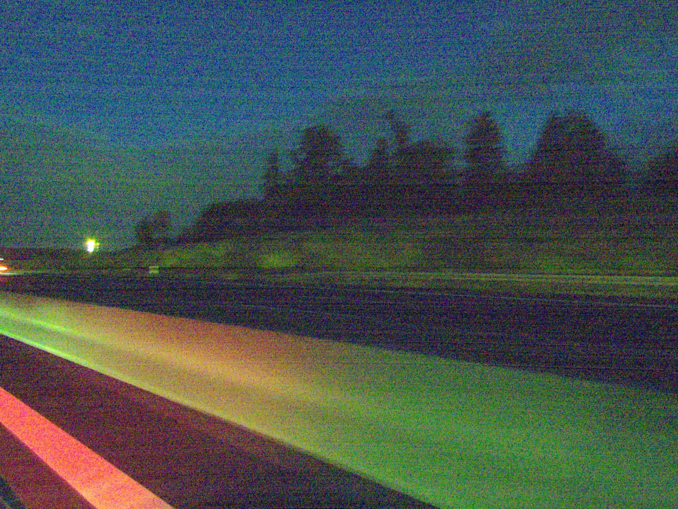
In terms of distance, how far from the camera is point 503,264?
2427 cm

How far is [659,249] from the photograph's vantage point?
2116cm

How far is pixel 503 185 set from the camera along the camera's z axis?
43.8m

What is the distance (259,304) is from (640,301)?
42.1ft

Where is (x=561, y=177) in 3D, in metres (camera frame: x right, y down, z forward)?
(24.24, -8.24, 47.83)

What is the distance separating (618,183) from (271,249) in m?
37.6

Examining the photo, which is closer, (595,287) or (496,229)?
(595,287)

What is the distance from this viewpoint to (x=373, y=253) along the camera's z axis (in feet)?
102

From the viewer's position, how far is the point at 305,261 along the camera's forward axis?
112 feet

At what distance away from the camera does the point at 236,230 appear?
56.9 meters

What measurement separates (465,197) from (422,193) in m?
5.83

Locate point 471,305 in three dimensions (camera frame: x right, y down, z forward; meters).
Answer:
(4.30, 1.60, 14.03)

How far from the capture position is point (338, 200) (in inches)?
2198

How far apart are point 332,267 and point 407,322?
21265 mm

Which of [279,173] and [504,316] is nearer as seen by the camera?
[504,316]

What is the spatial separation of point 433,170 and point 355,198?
997 centimetres

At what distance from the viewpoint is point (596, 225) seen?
2457cm

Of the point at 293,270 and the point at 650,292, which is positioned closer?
the point at 650,292

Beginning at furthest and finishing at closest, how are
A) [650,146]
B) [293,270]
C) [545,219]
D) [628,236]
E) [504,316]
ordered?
[650,146] → [293,270] → [545,219] → [628,236] → [504,316]

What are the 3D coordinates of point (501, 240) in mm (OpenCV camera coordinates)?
(9634, -826, 25884)

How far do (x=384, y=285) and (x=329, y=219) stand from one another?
33.3 m

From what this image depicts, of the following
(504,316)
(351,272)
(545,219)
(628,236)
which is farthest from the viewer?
(351,272)

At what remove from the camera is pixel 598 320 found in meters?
10.6
